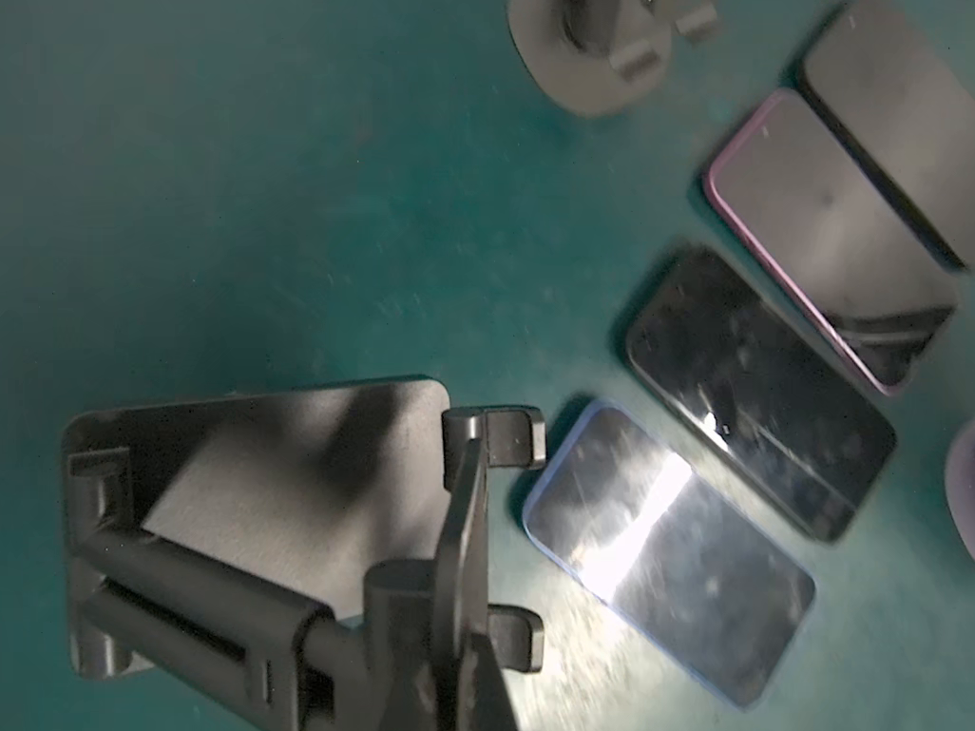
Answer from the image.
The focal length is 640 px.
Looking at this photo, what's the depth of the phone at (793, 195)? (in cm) Around 33.1 centimeters.
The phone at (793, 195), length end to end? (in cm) Around 14.8 centimeters, longest side.
